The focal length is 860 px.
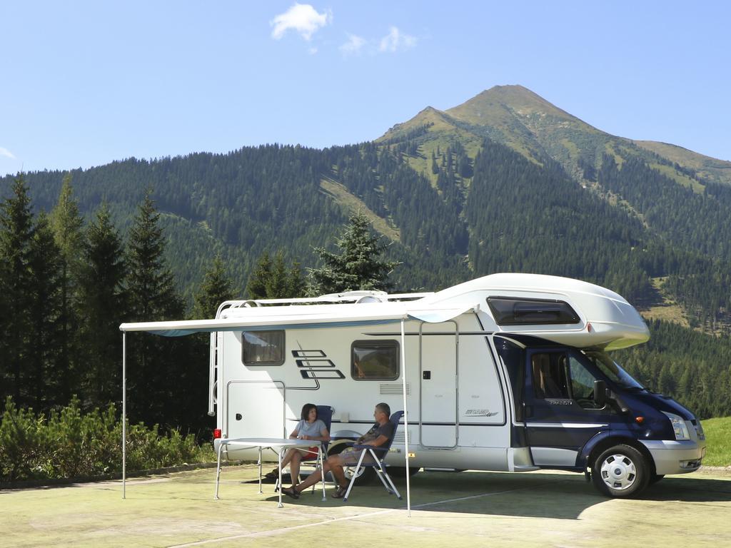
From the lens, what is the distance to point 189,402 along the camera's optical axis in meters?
43.5

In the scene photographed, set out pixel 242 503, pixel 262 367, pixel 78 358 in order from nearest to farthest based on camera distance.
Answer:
1. pixel 242 503
2. pixel 262 367
3. pixel 78 358

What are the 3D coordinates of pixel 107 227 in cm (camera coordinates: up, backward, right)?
(232, -4253, -1283)

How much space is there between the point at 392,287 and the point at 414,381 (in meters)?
19.8

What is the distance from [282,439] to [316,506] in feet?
4.22

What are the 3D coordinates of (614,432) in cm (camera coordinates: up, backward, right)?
(-202, -1095, 318)

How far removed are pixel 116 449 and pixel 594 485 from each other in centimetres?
783

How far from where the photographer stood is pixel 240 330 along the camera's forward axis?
1282cm

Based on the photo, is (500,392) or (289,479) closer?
(500,392)

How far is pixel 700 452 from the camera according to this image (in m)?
11.1

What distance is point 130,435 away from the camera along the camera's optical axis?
15.1 metres

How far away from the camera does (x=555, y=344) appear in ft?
37.7

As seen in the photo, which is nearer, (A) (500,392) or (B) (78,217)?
(A) (500,392)

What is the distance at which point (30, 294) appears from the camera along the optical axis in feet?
128

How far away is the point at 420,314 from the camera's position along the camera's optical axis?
36.1ft

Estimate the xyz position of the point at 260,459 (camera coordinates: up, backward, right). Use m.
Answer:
(-2.63, -12.10, -1.48)

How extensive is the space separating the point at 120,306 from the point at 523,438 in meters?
34.1

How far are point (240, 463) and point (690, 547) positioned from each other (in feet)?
33.1

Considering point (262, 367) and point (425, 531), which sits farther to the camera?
point (262, 367)

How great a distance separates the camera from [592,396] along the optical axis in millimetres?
11172

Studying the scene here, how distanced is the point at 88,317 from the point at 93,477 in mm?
29403

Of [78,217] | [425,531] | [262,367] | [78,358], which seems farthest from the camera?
[78,217]

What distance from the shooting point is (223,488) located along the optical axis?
12.6 meters
